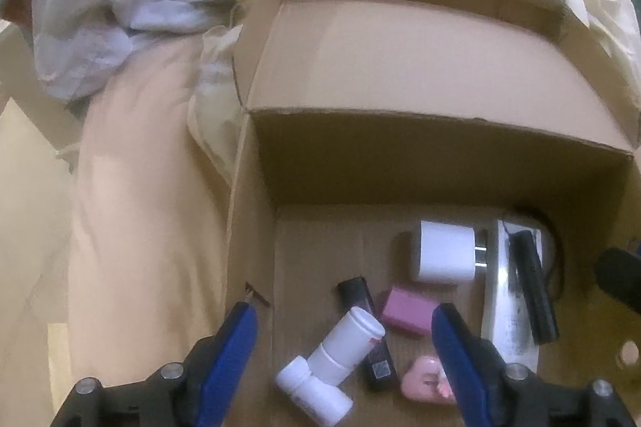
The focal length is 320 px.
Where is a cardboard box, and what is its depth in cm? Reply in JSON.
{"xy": [404, 90], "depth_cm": 16.7}
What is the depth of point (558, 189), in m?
0.23
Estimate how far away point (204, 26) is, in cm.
34.4
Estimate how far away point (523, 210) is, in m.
0.26
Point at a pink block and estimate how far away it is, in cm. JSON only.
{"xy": [406, 310], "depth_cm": 20.8}
